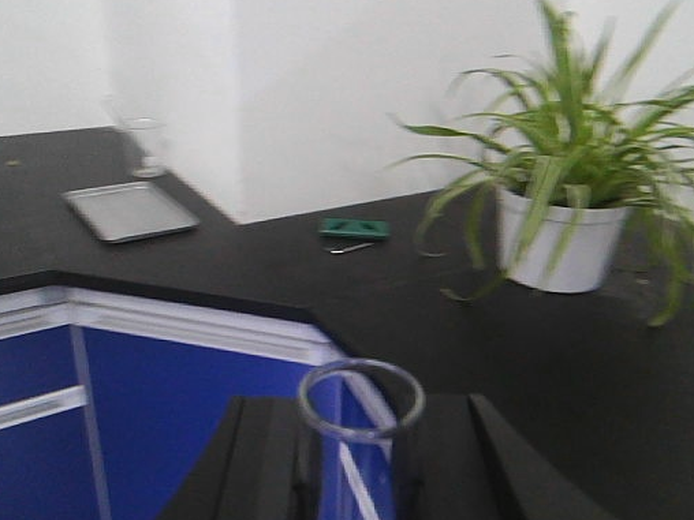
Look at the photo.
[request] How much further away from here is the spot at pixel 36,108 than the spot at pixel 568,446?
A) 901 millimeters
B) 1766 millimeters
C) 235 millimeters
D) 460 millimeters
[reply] A
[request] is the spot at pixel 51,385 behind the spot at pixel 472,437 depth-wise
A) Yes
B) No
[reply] A
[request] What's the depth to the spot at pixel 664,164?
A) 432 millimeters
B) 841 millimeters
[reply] B
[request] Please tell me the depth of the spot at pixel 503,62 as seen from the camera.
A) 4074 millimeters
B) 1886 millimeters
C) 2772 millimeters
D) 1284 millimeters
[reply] D
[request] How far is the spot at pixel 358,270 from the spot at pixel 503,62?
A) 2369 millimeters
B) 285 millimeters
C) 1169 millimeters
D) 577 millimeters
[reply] D
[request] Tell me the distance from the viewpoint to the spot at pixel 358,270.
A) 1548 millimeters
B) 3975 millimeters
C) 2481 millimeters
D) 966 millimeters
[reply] D
